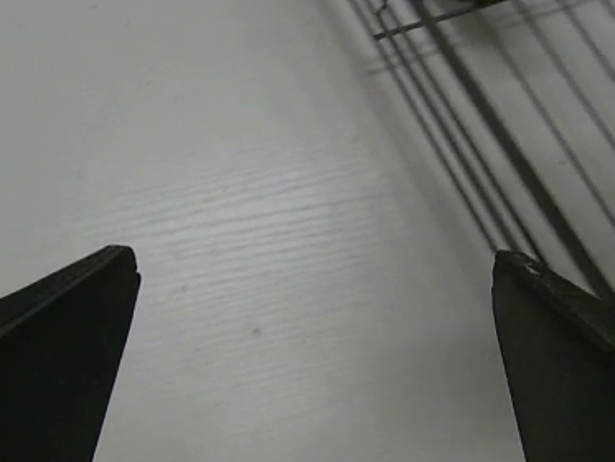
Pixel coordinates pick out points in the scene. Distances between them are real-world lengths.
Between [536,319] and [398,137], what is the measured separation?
0.877 ft

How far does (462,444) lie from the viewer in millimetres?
318

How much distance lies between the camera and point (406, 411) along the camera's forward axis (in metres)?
0.320

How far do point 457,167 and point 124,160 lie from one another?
18.6cm

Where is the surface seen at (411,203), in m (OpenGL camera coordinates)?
(0.058, 0.015, -0.359)

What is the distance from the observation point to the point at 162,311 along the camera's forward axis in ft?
1.057

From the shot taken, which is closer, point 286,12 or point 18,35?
point 18,35

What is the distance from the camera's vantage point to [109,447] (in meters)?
0.299

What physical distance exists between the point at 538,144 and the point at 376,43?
0.116 m

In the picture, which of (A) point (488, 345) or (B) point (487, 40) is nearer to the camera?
(A) point (488, 345)

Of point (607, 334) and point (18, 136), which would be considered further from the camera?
point (18, 136)

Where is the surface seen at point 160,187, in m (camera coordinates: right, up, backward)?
(-0.077, 0.023, -0.344)

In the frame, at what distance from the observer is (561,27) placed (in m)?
0.419

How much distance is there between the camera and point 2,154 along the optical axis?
339 millimetres

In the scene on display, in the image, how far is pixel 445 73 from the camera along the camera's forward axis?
393 millimetres

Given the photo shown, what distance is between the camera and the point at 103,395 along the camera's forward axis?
0.136 m

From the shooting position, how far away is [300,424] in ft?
1.023

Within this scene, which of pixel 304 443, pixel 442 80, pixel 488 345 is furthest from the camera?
pixel 442 80

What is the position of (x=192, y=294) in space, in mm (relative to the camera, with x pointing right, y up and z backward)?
(-57, -31, -327)

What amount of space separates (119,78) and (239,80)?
0.220ft

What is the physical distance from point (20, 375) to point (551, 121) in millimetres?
360

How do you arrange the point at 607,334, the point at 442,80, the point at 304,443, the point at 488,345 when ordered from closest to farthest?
the point at 607,334 < the point at 304,443 < the point at 488,345 < the point at 442,80
